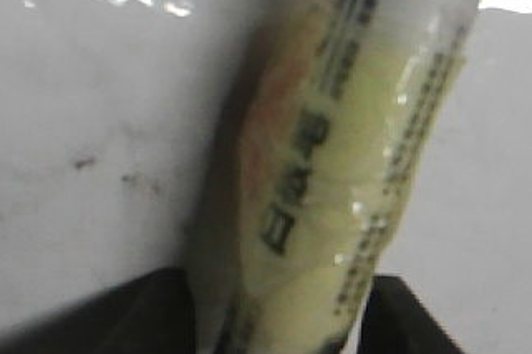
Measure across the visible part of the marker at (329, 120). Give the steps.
Actual size ≈ 2.0 cm
Edge pixels: (257, 92), (417, 155)
Size in the image = √((417 − 257)² + (155 − 92)²) = 172 px
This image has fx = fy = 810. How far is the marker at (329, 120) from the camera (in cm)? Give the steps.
Distance from the camera = focal length × actual size ÷ size in the image = 810 × 2.0 ÷ 172 = 9.4 cm
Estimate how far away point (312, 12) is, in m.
0.09
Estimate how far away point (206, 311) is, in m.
0.11
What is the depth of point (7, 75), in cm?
8.9
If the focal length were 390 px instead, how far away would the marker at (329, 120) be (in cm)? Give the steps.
Distance from the camera = focal length × actual size ÷ size in the image = 390 × 2.0 ÷ 172 = 4.5 cm
